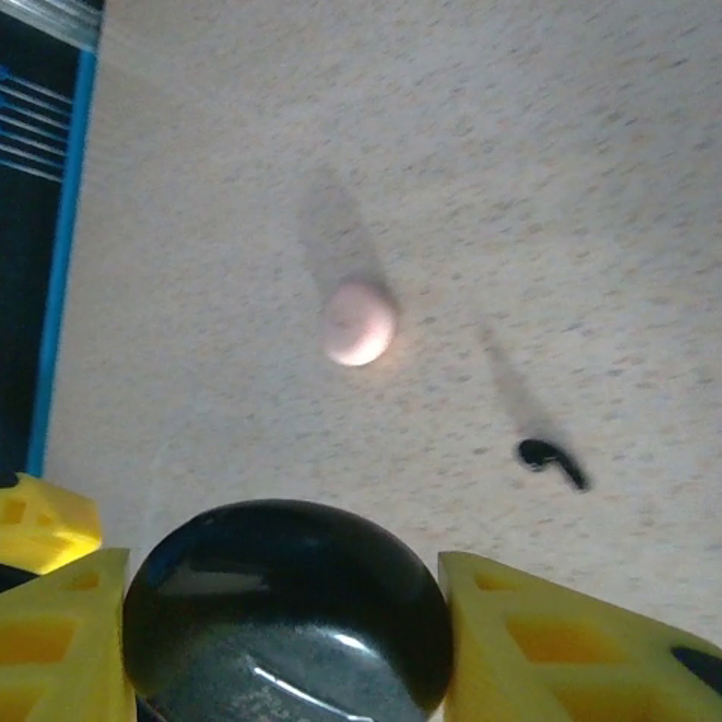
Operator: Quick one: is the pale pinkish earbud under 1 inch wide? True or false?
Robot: false
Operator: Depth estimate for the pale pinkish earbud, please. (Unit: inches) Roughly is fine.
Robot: I'd estimate 13 inches.
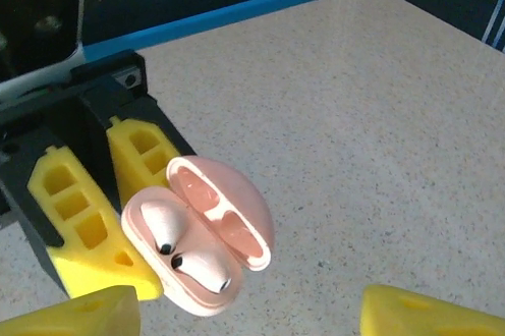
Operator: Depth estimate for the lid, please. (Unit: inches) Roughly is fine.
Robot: I'd estimate 5 inches.
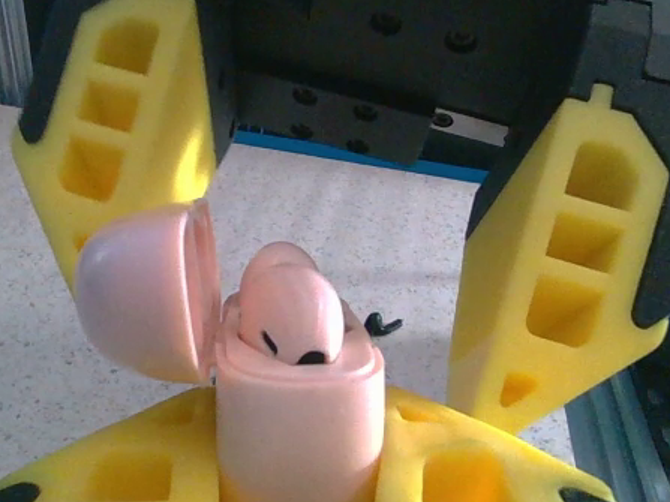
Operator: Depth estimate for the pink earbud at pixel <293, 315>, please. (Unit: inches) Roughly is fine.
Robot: I'd estimate 3 inches.
